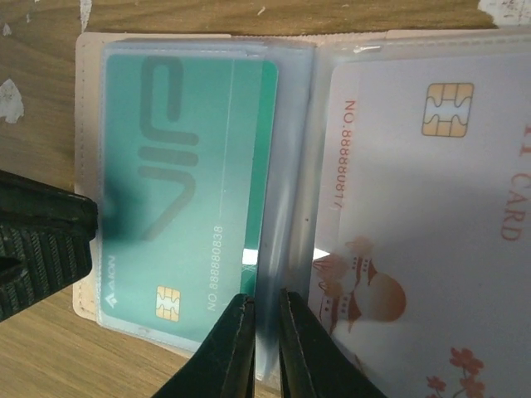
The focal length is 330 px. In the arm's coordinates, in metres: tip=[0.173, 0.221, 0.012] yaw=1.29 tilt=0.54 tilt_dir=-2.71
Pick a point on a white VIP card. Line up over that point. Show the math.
White VIP card: pixel (419, 289)
Where the gripper would land: (268, 311)
Offset right in the image ≈ 0.040 m
Offset up in the image ≈ 0.013 m
Image right, in the arm's axes = (cos(yaw), sin(yaw)) = (cos(1.29), sin(1.29)) = (0.277, 0.961)
Image up, in the arm's axes = (-sin(yaw), cos(yaw)) = (-0.961, 0.277)
Move = offset right * image right + offset up * image up = 0.040 * (0.277, 0.961) + 0.013 * (-0.961, 0.277) = (-0.001, 0.042) m
Target = tip + move = (0.173, 0.221) + (-0.001, 0.042) = (0.172, 0.263) m
Length of the move = sqrt((-0.001)^2 + 0.042^2) = 0.042 m
Already lined up (within 0.02 m)? 0.042 >= 0.02, so no
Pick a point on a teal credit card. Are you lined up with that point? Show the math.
Teal credit card: pixel (187, 120)
Where the gripper would land: (268, 311)
Offset right in the image ≈ -0.021 m
Offset up in the image ≈ 0.056 m
Image right, in the arm's axes = (cos(yaw), sin(yaw)) = (cos(1.29), sin(1.29)) = (0.277, 0.961)
Image up, in the arm's axes = (-sin(yaw), cos(yaw)) = (-0.961, 0.277)
Move = offset right * image right + offset up * image up = -0.021 * (0.277, 0.961) + 0.056 * (-0.961, 0.277) = (-0.060, -0.005) m
Target = tip + move = (0.173, 0.221) + (-0.060, -0.005) = (0.113, 0.216) m
Length of the move = sqrt((-0.060)^2 + (-0.005)^2) = 0.060 m
Lined up (within 0.02 m)? 0.060 >= 0.02, so no
